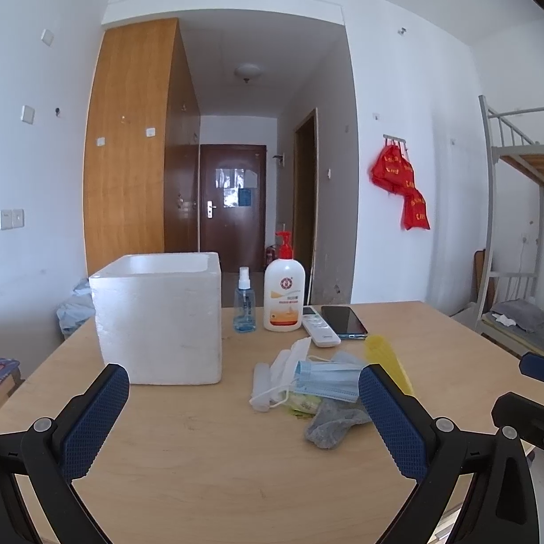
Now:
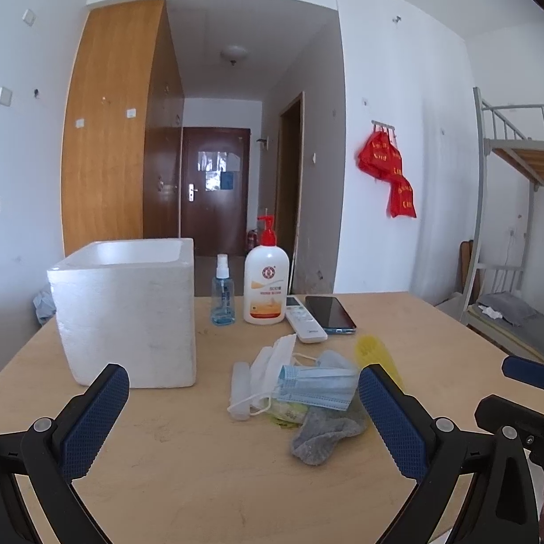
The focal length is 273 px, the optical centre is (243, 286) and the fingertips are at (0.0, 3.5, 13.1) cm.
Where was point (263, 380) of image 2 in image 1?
[281, 378]
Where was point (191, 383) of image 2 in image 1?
[217, 381]
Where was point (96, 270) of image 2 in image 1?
[134, 278]
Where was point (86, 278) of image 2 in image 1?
[126, 285]
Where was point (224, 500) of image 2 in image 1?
[246, 479]
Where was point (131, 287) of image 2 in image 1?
[167, 293]
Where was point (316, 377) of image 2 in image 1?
[329, 370]
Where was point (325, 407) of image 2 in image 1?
[336, 399]
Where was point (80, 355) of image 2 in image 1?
[118, 354]
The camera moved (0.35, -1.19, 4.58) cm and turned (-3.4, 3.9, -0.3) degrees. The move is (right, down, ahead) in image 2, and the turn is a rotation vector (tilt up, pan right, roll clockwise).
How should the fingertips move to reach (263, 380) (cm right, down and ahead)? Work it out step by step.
Same point in image 1: (281, 378)
Lens distortion: small
With the camera's turn undone = (281, 378) rotated by (3.4, -3.9, 0.3) degrees = (261, 360)
Disparity in y = 360 - 380 = -20 px
Pixels from centre = 360 - 286 = 74 px
Depth = (focal length * move down - pixels from centre * move ahead) / disparity = (273 * (-1.19) - 74 * 4.58) / (-20) = (-324.87 - 338.92) / (-20) = -663.79 / (-20) = 33.2 cm
Right of the camera: about 2.6 cm
Down from the camera: about 11.9 cm
Offset = (right, down, depth) - fingertips = (2.6, 11.9, 33.2) - (0.0, 3.5, 13.1) = (2.6, 8.4, 20.1) cm
Would the fingertips close on that exact spot? no
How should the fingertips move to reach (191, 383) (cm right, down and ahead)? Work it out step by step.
Same point in image 1: (217, 381)
Lens distortion: too large to triangulate
Estimated depth: about 33.0 cm
Right of the camera: about -6.6 cm
Down from the camera: about 12.5 cm
Offset = (right, down, depth) - fingertips = (-6.6, 12.5, 33.0) - (0.0, 3.5, 13.1) = (-6.6, 9.0, 19.9) cm
Would the fingertips close on that exact spot? no
